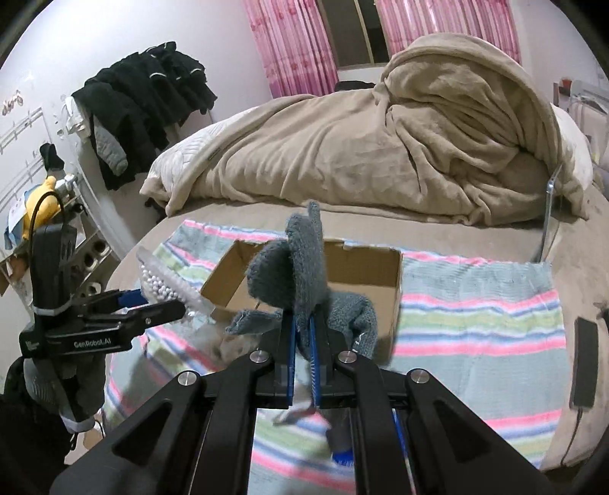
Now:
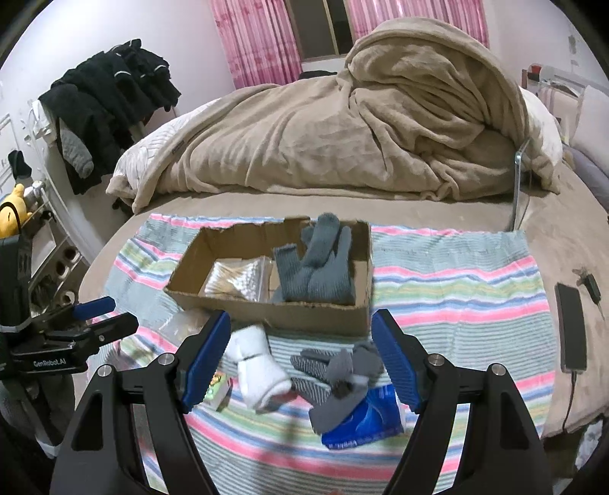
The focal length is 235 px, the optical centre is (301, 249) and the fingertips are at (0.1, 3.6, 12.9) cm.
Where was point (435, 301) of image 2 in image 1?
[457, 332]
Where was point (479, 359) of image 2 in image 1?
[492, 392]
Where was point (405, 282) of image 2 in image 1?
[431, 311]
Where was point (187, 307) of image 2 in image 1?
[217, 319]
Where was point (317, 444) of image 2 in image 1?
[328, 460]
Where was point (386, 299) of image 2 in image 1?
[411, 326]
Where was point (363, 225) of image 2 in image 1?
[395, 253]
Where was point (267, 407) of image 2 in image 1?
[285, 421]
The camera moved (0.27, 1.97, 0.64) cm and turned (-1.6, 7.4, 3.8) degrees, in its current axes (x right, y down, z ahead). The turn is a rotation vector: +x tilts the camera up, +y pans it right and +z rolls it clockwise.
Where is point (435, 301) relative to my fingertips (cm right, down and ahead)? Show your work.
Same point in image 1: (457, 332)
Lens distortion: too large to triangulate
Depth by eye ~ 24.2 cm
Right of the camera ~ 15.9 cm
Down from the camera ~ 6.1 cm
From the fingertips = (right, down, depth) - fingertips = (15.9, 6.1, 24.2) - (0.1, 3.6, 12.9) = (15.8, 2.5, 11.3) cm
Would closing now pinch that exact spot? no
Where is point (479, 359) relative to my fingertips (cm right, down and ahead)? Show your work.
Same point in image 1: (492, 392)
Lens distortion: too large to triangulate
Depth by eye ~ 18.7 cm
Right of the camera ~ 20.3 cm
Down from the camera ~ 12.5 cm
From the fingertips = (right, down, depth) - fingertips = (20.3, 12.5, 18.7) - (0.1, 3.6, 12.9) = (20.2, 8.9, 5.8) cm
Would closing now pinch that exact spot? no
